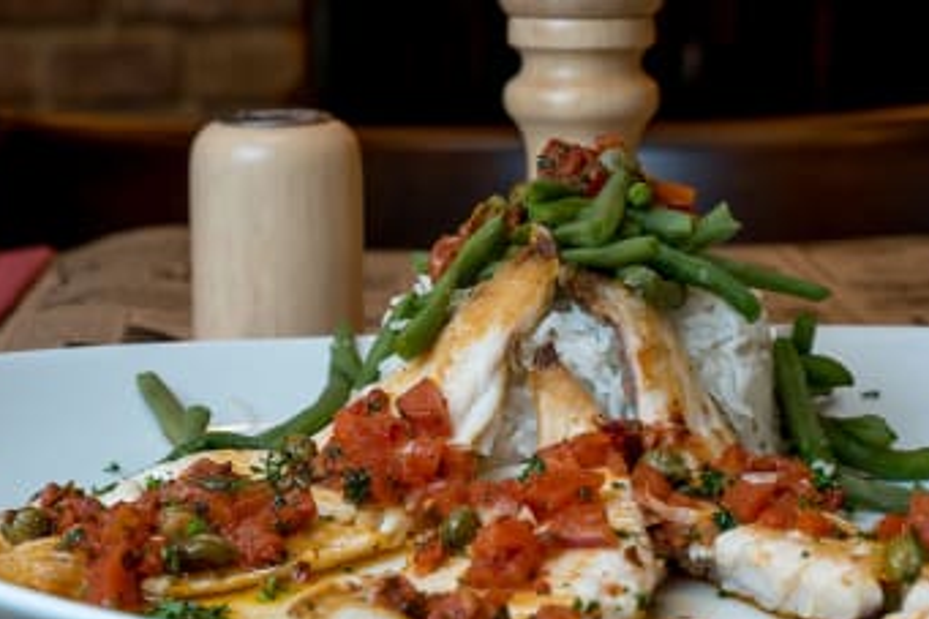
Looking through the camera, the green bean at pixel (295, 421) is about 79.6 cm away.
